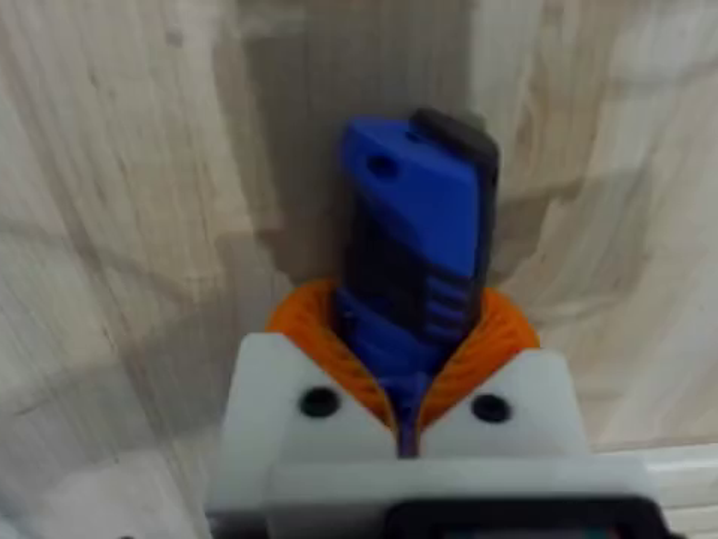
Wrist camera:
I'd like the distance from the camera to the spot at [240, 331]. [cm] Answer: Roughly 21.6 centimetres.
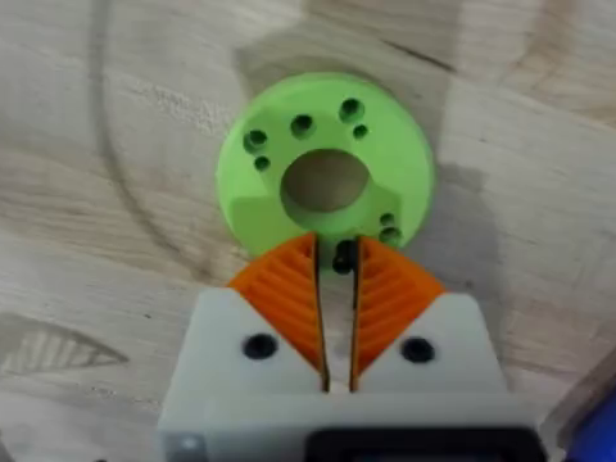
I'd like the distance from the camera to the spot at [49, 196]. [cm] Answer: Roughly 21.4 centimetres.
